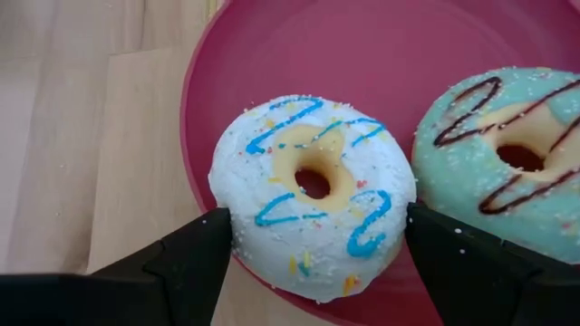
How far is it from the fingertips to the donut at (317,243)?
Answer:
0.022m
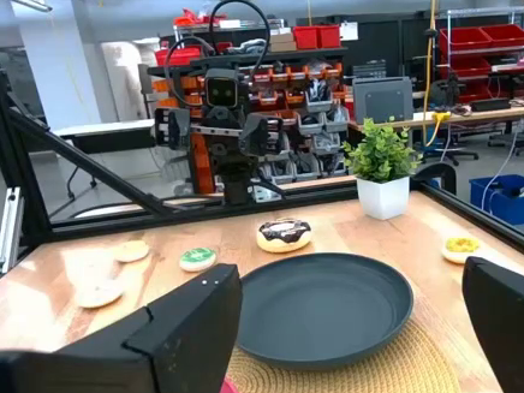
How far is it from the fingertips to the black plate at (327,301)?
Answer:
0.322m
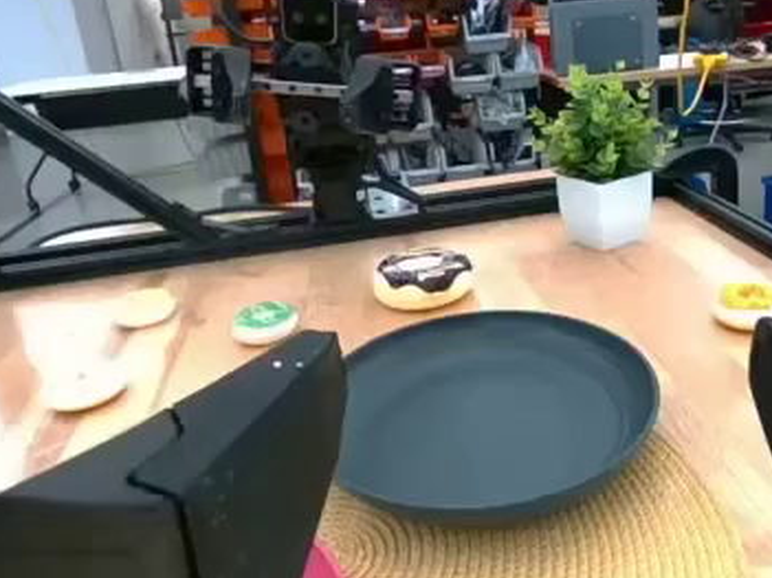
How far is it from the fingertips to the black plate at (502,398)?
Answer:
0.322m
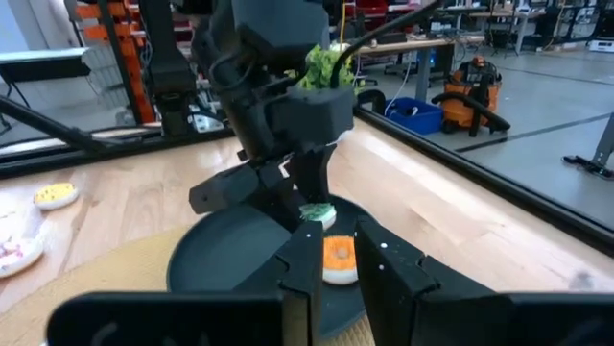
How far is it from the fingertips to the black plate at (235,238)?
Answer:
0.228m
